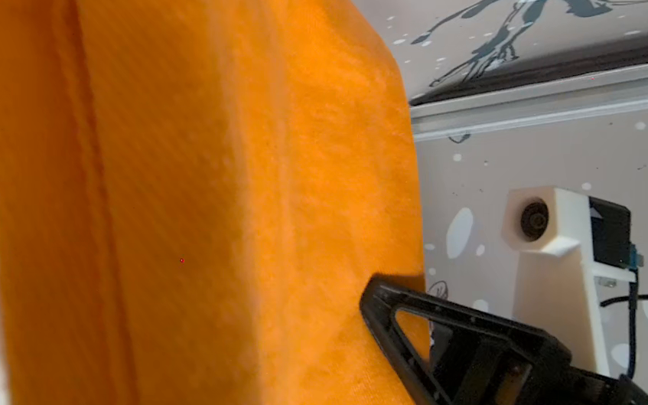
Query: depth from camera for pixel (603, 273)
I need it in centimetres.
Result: 26.4 cm.
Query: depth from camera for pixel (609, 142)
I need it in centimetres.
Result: 69.8 cm.
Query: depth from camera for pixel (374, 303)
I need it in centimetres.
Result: 23.6 cm.
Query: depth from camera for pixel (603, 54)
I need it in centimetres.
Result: 68.1 cm.
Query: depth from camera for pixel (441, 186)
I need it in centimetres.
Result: 78.3 cm.
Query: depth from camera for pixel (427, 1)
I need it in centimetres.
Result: 46.8 cm.
